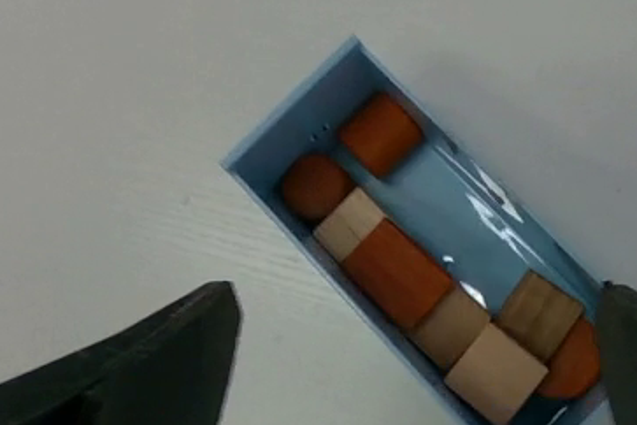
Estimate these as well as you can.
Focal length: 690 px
Should the operator aim the camera further right or left to push the light blue box at (439, 195) out of the frame sooner?
Answer:
left
To group a napkin with the light blue box at (439, 195), which side of the photo, right or left, should it be placed on?
Answer:
right
